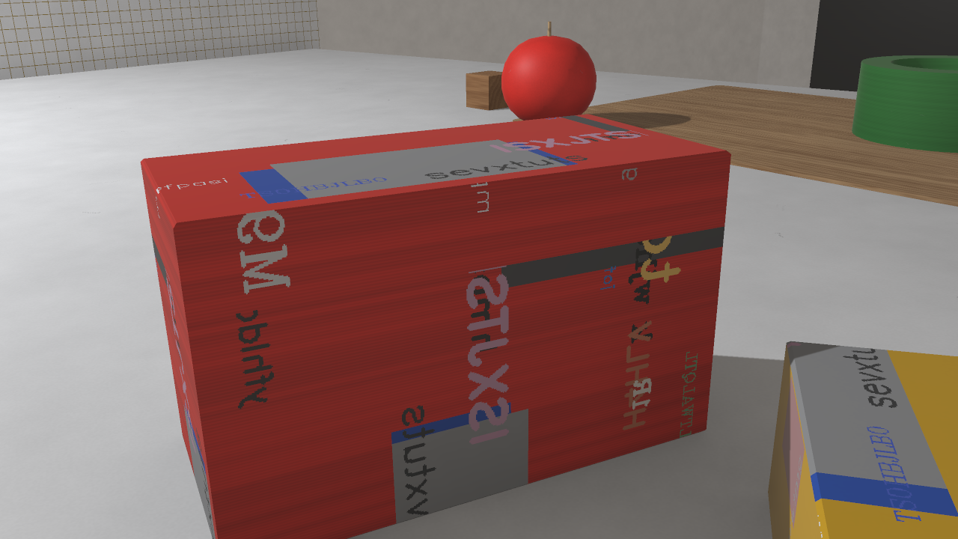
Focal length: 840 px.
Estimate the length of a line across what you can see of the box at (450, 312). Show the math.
Actual size ≈ 9.3 cm
Edge pixels: (432, 129), (470, 501)
Apparent size = √((470 - 432)² + (501 - 129)²) = 374 px
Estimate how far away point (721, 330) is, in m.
0.28
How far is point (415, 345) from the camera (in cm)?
17.2
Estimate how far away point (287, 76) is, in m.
0.95
